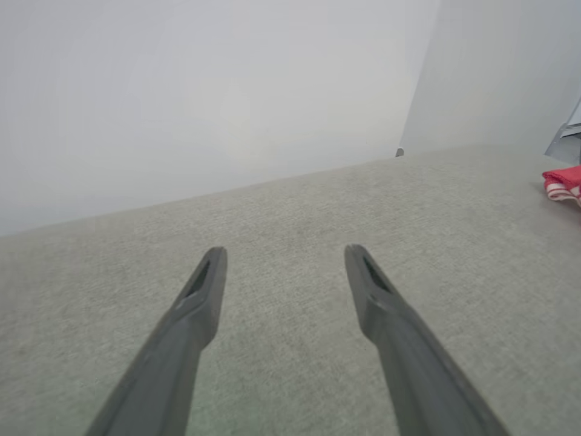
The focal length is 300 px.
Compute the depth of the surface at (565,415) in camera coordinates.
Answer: approximately 12.9 centimetres
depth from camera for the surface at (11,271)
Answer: approximately 18.7 centimetres
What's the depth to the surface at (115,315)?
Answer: approximately 16.2 centimetres
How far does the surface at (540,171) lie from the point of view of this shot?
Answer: approximately 34.0 centimetres
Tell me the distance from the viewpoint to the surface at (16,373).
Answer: approximately 13.4 centimetres
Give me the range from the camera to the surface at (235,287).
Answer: approximately 17.9 centimetres
